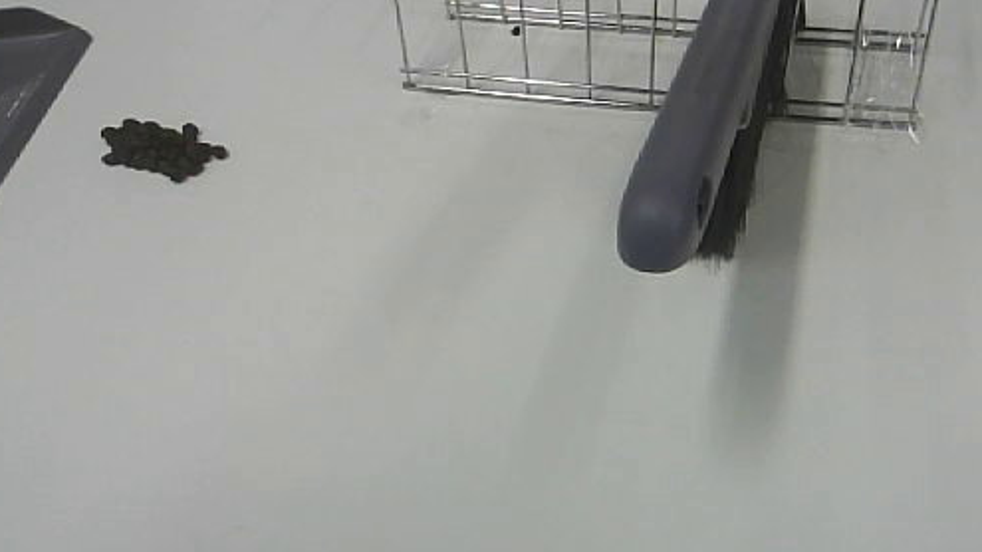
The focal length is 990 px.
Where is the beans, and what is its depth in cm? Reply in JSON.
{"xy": [161, 145], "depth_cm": 55.0}
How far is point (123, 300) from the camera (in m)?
0.479
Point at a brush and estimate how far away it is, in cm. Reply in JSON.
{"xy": [707, 122], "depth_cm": 35.1}
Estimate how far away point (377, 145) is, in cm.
54.9
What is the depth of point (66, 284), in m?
0.486
